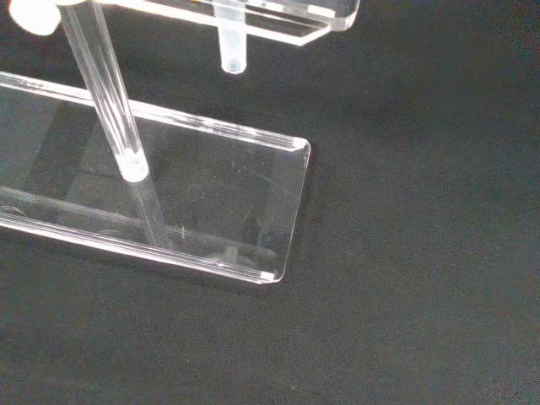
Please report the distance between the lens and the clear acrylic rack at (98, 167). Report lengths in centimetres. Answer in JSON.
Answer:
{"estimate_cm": 30.6}
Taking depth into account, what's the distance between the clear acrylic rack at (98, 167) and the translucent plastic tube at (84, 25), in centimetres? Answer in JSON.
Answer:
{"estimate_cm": 13.0}
